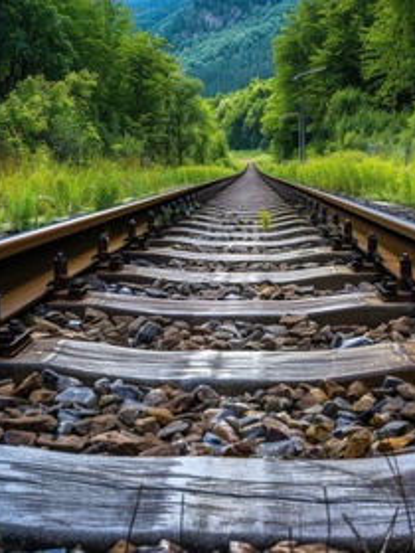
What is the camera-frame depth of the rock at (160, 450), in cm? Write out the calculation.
Edge pixels: (141, 453), (182, 452)
Physical span across the view ≈ 9.4 cm
Span in the image = √((182 − 141)² + (453 − 452)²) = 41 px
Focal length ≈ 750 px
Depth = focal length × physical span ÷ span in the image = 750 × 9.4 ÷ 41 = 172.0 cm
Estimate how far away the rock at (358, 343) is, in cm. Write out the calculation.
Edge pixels: (339, 346), (373, 341)
Physical span across the view ≈ 12.8 cm
Span in the image = √((373 − 339)² + (346 − 341)²) = 34 px
Depth = focal length × physical span ÷ span in the image = 750 × 12.8 ÷ 34 = 282.4 cm
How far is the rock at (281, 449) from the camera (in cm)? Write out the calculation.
Edge pixels: (255, 452), (302, 446)
Physical span across the view ≈ 11.1 cm
Span in the image = √((302 − 255)² + (452 − 446)²) = 47 px
Depth = focal length × physical span ÷ span in the image = 750 × 11.1 ÷ 47 = 177.1 cm
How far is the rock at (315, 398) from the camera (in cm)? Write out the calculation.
Edge pixels: (298, 399), (328, 399)
Physical span across the view ≈ 8.5 cm
Span in the image = 328 − 298 = 30 px
Depth = focal length × physical span ÷ span in the image = 750 × 8.5 ÷ 30 = 212.5 cm
